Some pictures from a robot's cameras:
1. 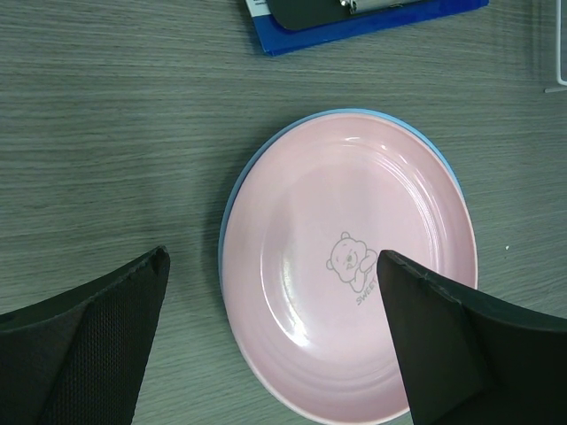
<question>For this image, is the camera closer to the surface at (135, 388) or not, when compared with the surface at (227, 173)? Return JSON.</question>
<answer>{"answer": true}</answer>
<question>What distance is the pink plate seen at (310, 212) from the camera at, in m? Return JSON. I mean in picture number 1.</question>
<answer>{"answer_m": 0.232}</answer>
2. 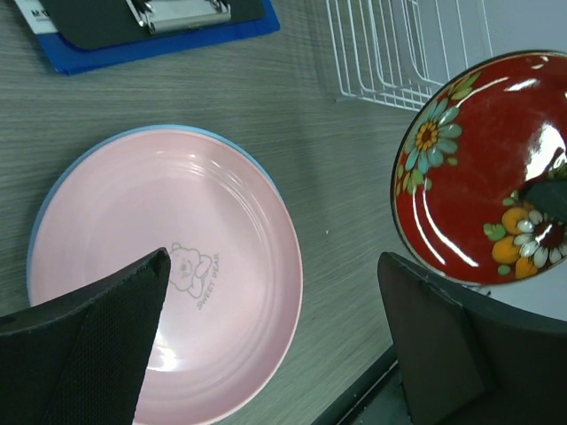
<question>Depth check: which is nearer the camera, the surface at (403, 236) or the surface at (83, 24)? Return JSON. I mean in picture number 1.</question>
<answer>{"answer": "surface at (83, 24)"}</answer>
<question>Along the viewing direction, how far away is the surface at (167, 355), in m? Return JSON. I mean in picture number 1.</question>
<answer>{"answer_m": 0.211}</answer>
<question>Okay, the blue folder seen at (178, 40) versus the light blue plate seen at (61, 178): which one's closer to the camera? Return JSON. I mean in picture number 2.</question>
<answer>{"answer": "light blue plate"}</answer>
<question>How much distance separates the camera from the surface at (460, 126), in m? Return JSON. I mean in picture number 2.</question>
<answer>{"answer_m": 0.220}</answer>
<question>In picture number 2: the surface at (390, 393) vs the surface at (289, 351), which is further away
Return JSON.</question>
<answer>{"answer": "surface at (390, 393)"}</answer>
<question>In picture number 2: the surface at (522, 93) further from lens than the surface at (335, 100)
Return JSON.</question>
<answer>{"answer": false}</answer>
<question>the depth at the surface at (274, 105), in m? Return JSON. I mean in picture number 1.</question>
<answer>{"answer_m": 0.240}</answer>
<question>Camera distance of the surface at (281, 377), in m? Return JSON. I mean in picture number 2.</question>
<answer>{"answer_m": 0.323}</answer>
